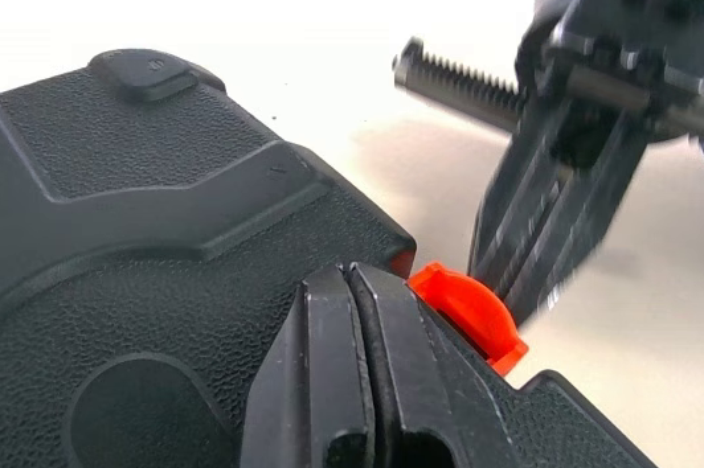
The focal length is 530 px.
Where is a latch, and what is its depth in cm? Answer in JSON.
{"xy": [471, 319], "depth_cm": 10.5}
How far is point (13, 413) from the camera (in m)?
0.085
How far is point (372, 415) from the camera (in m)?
0.060
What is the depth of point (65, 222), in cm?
11.2
